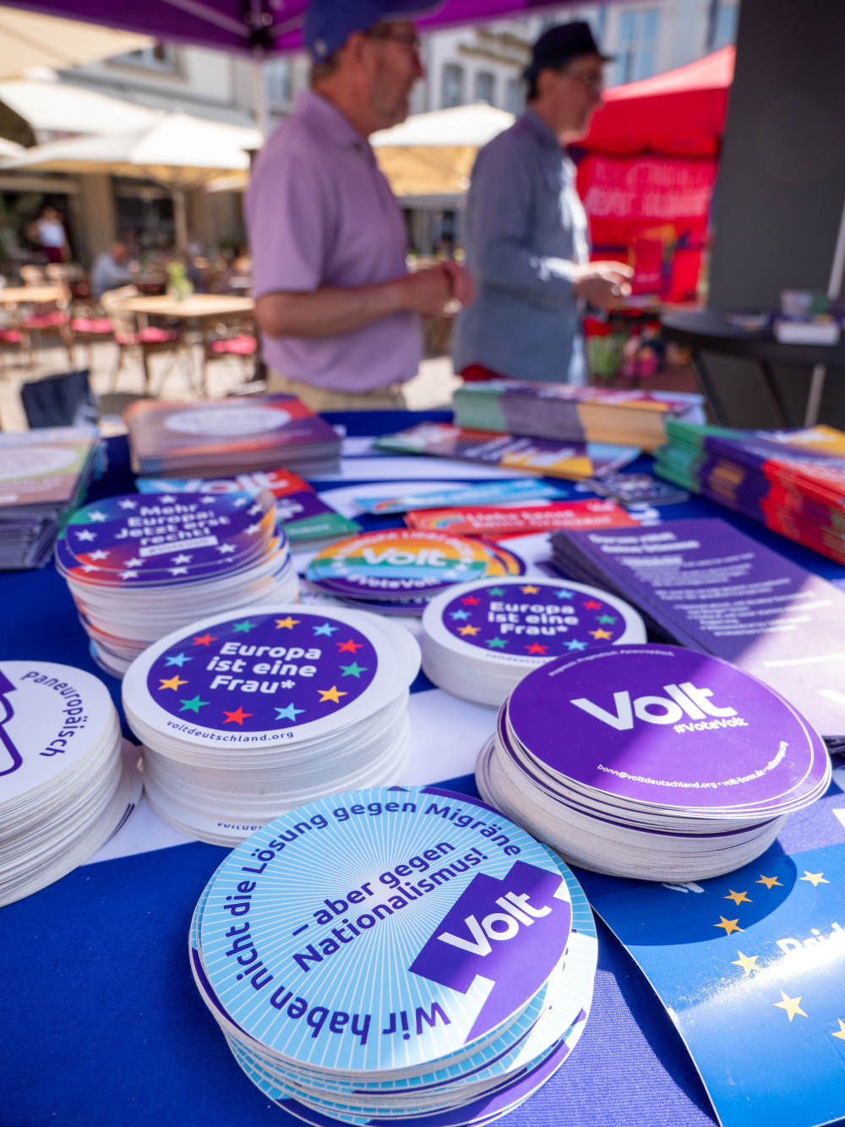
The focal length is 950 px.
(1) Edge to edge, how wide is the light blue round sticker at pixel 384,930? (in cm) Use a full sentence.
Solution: From the image, the width of the light blue round sticker at pixel 384,930 is estimated at 9.8 centimeters.
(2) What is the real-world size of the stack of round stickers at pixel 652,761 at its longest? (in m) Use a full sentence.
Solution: The longest measurement of the stack of round stickers at pixel 652,761 is around 0.099 meters.
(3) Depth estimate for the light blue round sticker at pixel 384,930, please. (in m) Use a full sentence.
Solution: The range from the camera to the light blue round sticker at pixel 384,930 is 0.252 meters.
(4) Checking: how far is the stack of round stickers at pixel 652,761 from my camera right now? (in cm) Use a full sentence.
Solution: The stack of round stickers at pixel 652,761 sits 27.2 centimeters from the camera.
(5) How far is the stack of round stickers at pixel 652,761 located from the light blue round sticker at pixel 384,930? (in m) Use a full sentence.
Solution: The distance separating the stack of round stickers at pixel 652,761 and the light blue round sticker at pixel 384,930 is roughly 0.088 meters.
